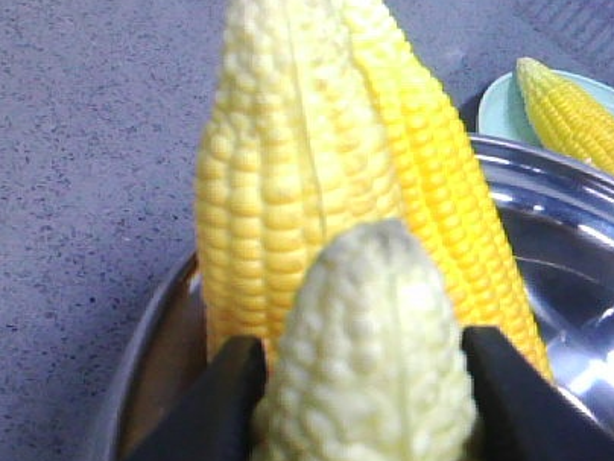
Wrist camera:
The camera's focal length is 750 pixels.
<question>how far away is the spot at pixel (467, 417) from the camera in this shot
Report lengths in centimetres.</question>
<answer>around 9.2 cm</answer>
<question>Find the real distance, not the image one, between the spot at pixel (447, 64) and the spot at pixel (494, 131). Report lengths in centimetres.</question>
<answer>around 8.5 cm</answer>
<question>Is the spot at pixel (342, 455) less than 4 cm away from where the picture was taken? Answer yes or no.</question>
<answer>no</answer>
